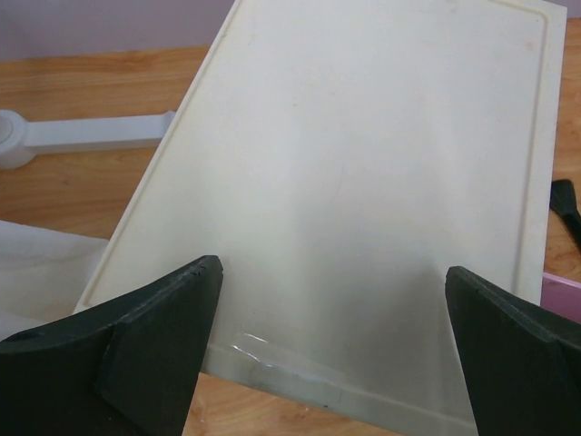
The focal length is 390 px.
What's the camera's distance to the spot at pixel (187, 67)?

~48.8 centimetres.

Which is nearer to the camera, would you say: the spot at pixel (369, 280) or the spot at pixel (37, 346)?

The spot at pixel (37, 346).

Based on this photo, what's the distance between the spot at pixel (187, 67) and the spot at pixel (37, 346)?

~47.4 centimetres.

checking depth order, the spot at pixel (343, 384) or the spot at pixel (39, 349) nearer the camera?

The spot at pixel (39, 349).

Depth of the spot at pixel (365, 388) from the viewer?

~13.6 centimetres.

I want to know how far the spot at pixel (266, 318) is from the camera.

~14.7 centimetres.

